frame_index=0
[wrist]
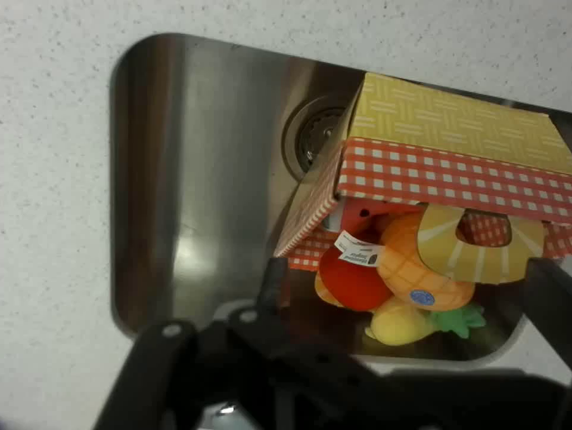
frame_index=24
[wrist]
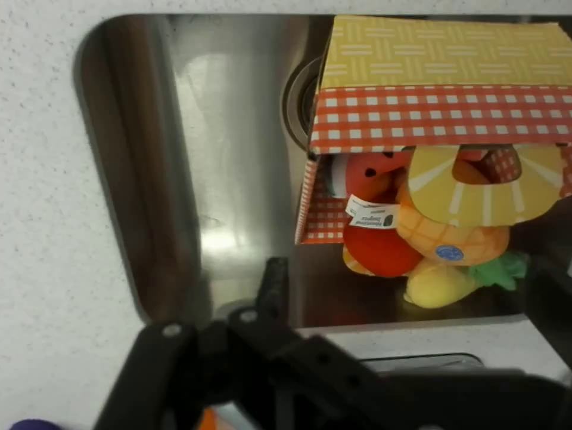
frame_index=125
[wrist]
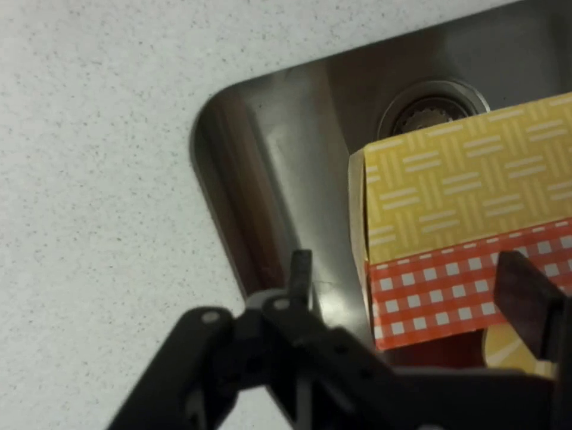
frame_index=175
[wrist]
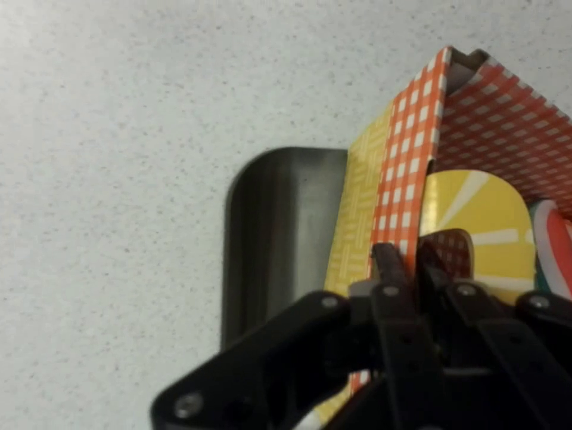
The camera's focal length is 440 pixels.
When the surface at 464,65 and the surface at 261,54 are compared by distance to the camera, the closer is the surface at 464,65.
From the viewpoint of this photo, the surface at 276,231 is 292 mm away.
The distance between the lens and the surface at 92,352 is 316 mm.
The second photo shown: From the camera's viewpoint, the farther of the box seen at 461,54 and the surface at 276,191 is the surface at 276,191.
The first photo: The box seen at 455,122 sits 281 mm from the camera.
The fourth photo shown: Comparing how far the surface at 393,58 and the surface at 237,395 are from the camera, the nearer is the surface at 237,395.
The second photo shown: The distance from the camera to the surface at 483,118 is 219 mm.
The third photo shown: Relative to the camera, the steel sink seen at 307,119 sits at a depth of 282 mm.
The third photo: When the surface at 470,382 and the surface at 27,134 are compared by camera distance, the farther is the surface at 27,134.
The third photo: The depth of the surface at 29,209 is 303 mm.
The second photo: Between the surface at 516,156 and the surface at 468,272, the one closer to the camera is the surface at 516,156.
